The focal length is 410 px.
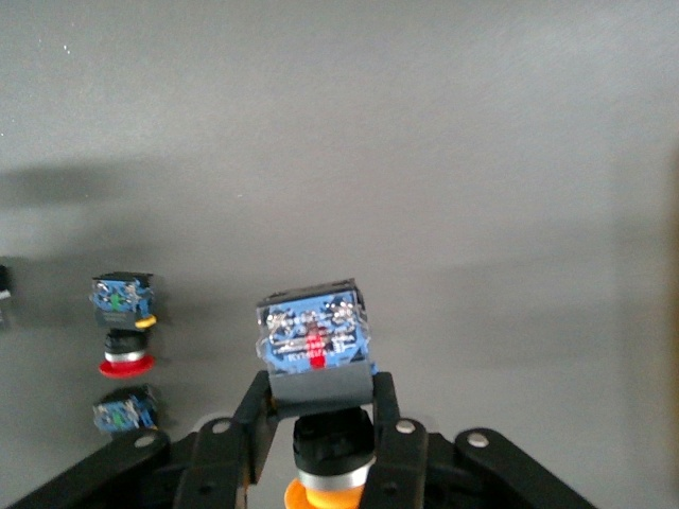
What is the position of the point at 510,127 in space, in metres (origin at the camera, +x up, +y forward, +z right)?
(0.092, 0.291, 0.120)

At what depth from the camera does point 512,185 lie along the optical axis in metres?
0.299

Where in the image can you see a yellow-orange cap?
(335, 497)

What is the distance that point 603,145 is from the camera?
290 mm

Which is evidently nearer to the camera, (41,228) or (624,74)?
(624,74)

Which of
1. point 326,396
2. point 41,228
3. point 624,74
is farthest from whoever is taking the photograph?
point 41,228

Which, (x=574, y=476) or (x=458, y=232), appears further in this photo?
(x=574, y=476)

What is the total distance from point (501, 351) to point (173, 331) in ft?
0.878

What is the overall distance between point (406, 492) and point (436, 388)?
267 mm

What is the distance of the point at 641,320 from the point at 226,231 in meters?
0.329

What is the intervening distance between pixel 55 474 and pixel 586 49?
0.560m

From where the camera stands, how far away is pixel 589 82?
28.2 cm

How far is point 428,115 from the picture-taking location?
29.3 centimetres

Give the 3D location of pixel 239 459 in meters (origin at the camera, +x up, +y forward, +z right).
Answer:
(-0.050, 0.100, -0.025)

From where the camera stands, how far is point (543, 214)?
0.302 meters

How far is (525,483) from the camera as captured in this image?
0.299 feet

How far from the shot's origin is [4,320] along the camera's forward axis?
34.7 centimetres

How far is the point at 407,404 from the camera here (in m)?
0.340
